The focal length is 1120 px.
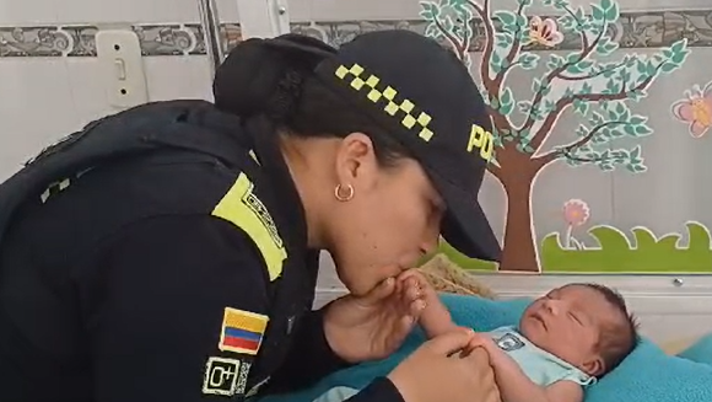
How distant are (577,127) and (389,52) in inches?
23.8

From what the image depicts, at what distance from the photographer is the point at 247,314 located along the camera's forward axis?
3.27 feet

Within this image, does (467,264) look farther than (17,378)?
Yes

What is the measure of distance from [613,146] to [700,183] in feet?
0.44

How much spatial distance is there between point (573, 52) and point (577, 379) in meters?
0.46

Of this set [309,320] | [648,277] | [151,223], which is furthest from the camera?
[648,277]

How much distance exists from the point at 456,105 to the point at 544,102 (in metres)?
0.57

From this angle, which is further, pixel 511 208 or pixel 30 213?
pixel 511 208

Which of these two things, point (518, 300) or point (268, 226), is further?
point (518, 300)

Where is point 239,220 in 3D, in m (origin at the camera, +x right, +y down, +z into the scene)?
(-0.10, 0.02, 1.00)

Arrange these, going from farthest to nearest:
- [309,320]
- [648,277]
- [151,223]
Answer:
[648,277] > [309,320] > [151,223]

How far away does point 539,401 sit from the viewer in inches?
50.9

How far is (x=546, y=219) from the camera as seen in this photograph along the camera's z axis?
66.1 inches

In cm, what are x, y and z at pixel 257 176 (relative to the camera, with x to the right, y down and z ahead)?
(-9, -2, 104)

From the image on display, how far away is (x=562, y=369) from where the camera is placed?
1381 mm

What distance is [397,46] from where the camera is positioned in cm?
108

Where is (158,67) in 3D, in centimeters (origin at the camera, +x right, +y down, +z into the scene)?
(-31, -21, 177)

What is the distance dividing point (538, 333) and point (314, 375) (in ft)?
0.95

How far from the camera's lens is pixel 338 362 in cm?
140

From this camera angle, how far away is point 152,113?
3.61 ft

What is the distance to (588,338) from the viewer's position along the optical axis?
1426 millimetres

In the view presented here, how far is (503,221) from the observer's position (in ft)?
5.53

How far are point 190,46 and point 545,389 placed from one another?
2.57 ft
